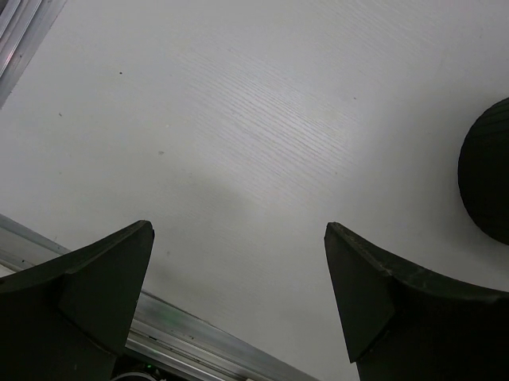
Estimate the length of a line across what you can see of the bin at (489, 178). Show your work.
Real span ≈ 13.7 cm
Edge pixels: (483, 112), (483, 232)
Span in the image = 232 − 112 = 120 px
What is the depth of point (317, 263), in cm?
34.5
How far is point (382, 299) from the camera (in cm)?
8.6
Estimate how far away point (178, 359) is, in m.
0.331
